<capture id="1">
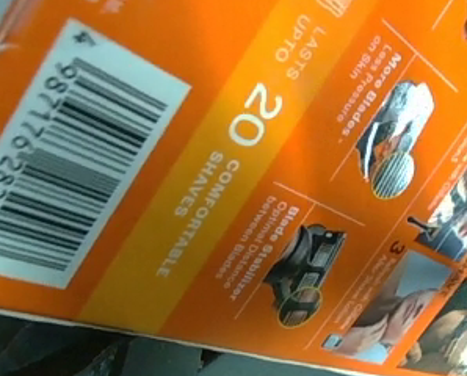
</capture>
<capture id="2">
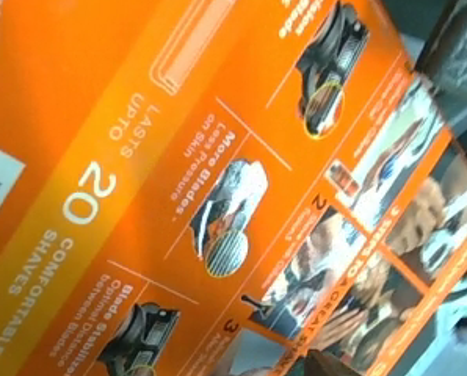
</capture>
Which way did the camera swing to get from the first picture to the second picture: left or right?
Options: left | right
right
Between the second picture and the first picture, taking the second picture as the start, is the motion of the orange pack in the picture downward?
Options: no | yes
no
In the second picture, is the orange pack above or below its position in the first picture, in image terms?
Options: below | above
below
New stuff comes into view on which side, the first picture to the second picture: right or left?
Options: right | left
right
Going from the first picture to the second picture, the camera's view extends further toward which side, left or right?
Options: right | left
right
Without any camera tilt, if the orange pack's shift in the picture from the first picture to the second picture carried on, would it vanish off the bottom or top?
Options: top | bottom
bottom
